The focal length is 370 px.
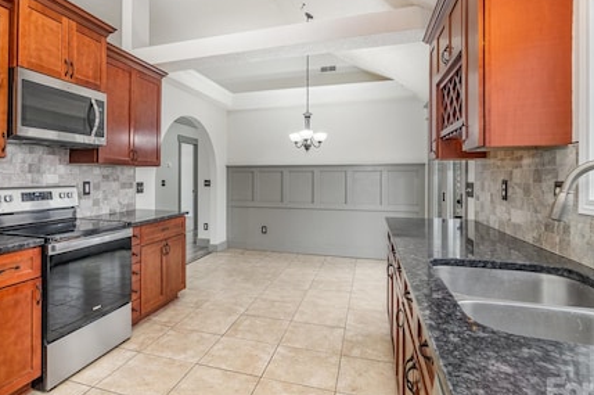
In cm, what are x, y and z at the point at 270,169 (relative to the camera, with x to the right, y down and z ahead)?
(-50, -50, 635)

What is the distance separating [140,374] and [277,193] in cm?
420

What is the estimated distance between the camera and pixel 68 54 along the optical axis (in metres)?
2.41

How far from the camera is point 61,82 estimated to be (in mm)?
2350

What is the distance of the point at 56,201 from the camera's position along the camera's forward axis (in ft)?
9.01

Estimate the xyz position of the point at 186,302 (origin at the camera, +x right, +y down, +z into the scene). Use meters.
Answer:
(-1.14, 1.05, 3.71)

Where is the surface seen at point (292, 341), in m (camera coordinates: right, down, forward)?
(-0.06, 1.11, 3.02)

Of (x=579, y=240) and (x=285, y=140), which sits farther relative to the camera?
(x=285, y=140)

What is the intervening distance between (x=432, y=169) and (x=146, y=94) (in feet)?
13.7

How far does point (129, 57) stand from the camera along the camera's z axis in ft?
10.0

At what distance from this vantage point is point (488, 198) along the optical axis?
117 inches

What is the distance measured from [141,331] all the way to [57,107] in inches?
74.9

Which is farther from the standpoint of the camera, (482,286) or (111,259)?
(111,259)

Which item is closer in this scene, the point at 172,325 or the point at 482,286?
the point at 482,286

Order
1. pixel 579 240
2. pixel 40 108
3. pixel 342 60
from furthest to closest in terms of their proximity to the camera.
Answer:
pixel 342 60, pixel 40 108, pixel 579 240

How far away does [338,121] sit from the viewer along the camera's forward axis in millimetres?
6103

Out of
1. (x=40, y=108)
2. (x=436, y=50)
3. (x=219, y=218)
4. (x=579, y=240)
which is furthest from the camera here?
(x=219, y=218)

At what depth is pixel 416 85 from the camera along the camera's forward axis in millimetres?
4739

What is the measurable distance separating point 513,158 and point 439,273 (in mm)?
1076

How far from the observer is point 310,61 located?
5.30 metres

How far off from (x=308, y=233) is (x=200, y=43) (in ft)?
12.3

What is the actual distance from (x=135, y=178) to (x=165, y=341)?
1747 millimetres

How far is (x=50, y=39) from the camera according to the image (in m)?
2.25
